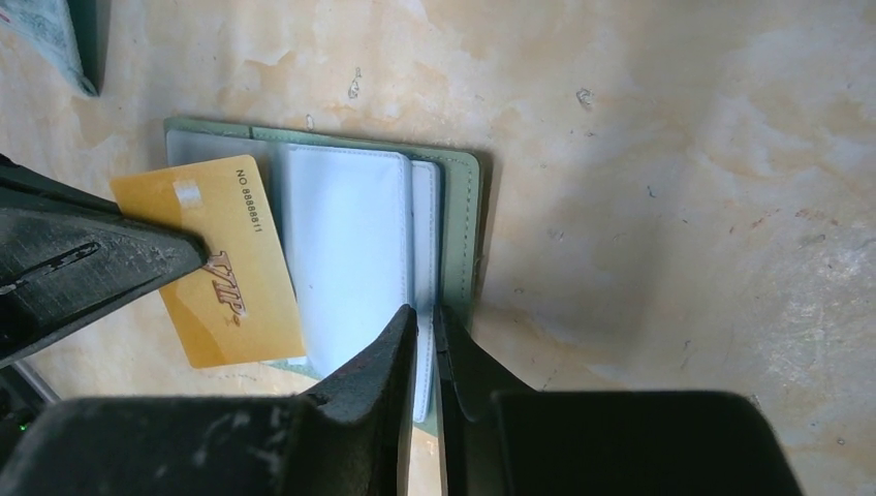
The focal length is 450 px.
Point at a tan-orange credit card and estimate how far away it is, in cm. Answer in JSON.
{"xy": [232, 307], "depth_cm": 18.4}
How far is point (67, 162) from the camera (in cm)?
27.1
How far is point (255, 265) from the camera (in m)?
0.178
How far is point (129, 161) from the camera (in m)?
0.237
